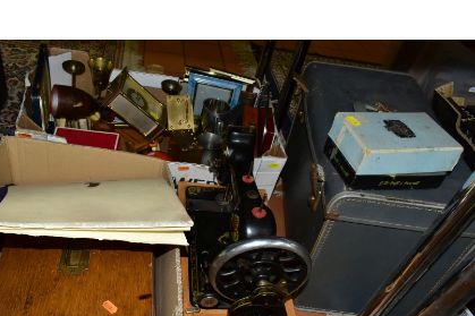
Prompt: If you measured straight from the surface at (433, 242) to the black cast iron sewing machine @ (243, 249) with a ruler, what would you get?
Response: About 30.7 centimetres

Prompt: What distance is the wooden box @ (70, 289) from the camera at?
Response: About 118.7 centimetres

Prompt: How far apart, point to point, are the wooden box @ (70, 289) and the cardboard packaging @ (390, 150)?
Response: About 58.6 centimetres

